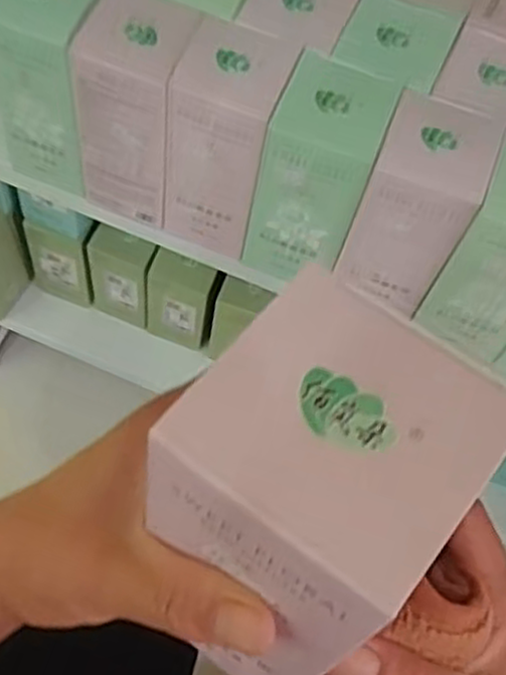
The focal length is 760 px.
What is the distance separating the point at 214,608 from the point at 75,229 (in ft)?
2.026

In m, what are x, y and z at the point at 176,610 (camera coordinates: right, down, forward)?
(-0.020, 0.071, 0.190)

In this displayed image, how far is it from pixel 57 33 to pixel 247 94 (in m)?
0.119

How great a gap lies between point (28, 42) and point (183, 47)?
0.305ft

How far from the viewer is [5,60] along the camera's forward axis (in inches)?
19.14

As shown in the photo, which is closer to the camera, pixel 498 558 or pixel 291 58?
pixel 498 558

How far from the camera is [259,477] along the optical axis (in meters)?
0.157

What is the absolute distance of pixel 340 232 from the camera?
0.503 metres

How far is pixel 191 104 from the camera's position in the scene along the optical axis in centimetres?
46.0

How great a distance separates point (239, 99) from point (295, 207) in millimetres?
78

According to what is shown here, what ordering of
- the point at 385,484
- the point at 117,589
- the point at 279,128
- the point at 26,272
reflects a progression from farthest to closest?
the point at 26,272, the point at 279,128, the point at 117,589, the point at 385,484

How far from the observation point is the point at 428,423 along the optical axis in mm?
169

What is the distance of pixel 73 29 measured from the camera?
463 millimetres

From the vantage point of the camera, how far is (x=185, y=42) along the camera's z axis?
0.469m

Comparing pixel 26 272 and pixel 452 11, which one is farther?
pixel 26 272

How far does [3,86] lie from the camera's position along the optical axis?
0.508m

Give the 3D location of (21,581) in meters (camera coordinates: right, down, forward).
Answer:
(-0.069, 0.073, 0.214)

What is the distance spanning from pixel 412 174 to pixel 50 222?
1.360ft

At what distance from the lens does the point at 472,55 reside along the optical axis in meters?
0.486

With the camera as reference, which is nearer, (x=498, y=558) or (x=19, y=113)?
(x=498, y=558)

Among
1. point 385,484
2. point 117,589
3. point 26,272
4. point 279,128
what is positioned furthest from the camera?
point 26,272

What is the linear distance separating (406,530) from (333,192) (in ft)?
1.139

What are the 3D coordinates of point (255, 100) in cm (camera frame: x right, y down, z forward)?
(0.0, -13.4, 45.4)
